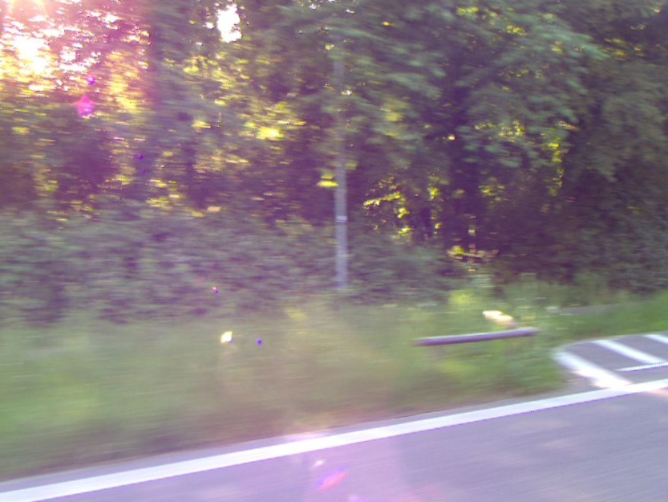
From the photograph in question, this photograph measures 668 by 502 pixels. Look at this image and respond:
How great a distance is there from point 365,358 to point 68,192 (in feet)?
41.0

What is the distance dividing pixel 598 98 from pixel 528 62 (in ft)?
18.5

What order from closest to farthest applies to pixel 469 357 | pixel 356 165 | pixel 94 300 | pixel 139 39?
pixel 469 357, pixel 94 300, pixel 139 39, pixel 356 165

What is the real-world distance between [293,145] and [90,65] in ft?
18.2

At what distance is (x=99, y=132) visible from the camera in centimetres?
1641

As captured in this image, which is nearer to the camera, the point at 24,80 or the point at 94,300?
the point at 94,300

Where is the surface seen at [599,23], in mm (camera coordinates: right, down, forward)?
(5623, -4792, 18542)

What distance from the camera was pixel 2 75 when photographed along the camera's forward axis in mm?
15233

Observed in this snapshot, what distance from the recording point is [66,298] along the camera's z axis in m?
12.7

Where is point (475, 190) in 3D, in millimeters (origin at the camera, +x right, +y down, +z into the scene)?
(4116, -1793, 25311)

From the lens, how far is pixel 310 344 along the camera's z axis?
302 inches

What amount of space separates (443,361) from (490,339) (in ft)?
3.53

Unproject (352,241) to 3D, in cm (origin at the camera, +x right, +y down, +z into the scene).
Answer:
(33, -20, 1768)

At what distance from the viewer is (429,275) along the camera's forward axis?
1777 centimetres

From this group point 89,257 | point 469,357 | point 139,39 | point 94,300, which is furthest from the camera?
point 139,39

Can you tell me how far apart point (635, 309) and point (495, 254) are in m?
8.63

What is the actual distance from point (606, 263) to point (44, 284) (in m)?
15.0

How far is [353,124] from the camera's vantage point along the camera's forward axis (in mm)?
15003

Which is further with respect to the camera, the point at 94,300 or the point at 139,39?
the point at 139,39

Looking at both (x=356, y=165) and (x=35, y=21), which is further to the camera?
(x=356, y=165)

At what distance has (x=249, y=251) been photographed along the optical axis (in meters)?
15.0

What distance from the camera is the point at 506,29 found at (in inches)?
777

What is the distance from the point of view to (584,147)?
20.1 m
